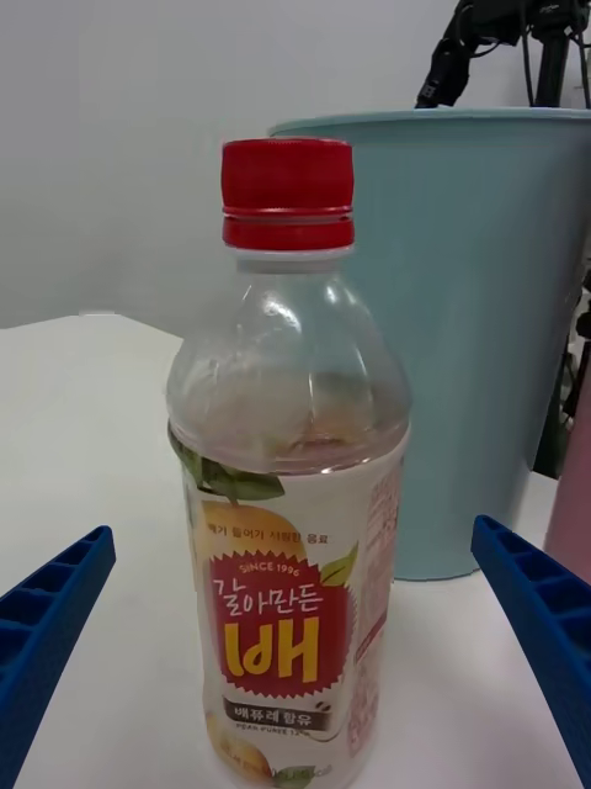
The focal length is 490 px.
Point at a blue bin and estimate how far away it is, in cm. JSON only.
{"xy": [474, 255], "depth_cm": 18.4}
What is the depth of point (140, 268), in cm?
137.5
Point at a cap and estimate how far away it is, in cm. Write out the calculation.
Location: (307, 192)
Edges: (223, 195), (352, 193)
Size in pixels = sqrt((352 - 223)^2 + (195 - 193)^2) = 129 px
True size: about 2.9 cm
Distance = focal length * true size / size in pixels = 490 * 2.9 / 129 = 11.0 cm
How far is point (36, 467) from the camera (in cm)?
36.6
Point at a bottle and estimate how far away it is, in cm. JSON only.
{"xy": [288, 425], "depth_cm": 10.8}
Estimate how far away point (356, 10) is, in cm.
163.7
